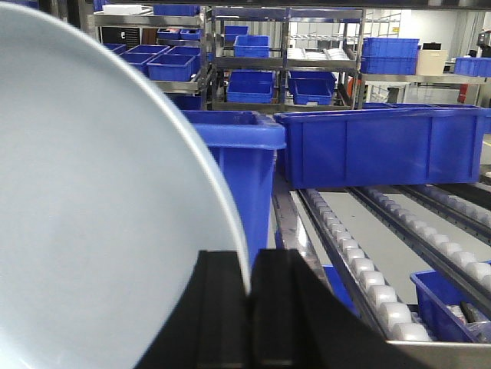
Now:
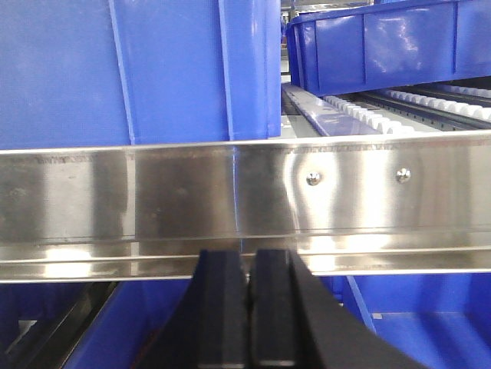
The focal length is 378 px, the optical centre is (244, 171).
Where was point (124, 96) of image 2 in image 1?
hidden
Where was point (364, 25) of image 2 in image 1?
[346, 130]
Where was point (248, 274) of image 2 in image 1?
on the gripper
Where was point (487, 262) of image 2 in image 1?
out of view
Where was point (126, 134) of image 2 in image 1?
hidden
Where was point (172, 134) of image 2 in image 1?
hidden
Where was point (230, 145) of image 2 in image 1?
hidden
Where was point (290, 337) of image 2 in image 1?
on the gripper
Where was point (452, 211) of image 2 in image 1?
out of view
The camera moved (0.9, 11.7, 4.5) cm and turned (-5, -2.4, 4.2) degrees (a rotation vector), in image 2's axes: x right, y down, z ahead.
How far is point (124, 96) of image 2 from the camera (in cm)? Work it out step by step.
Same point in image 1: hidden, so can't triangulate
Depth ≈ 24.8 cm
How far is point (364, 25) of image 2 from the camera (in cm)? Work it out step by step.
Same point in image 1: (346, 130)
Lens distortion: small
Corrected for the turn = (346, 130) rotated by (5, 2.4, -4.2) degrees = (360, 87)
Disparity in y = 87 − 25 = 62 px
Pixels from centre = 87 − 171 = -84 px
Depth = (focal length × move down − pixels from centre × move ahead) ÷ disparity = (378 × 11.7 − (-84) × 4.5) ÷ 62 = (4422.6 − (-378)) ÷ 62 = 4800.6 ÷ 62 = 77.4 cm
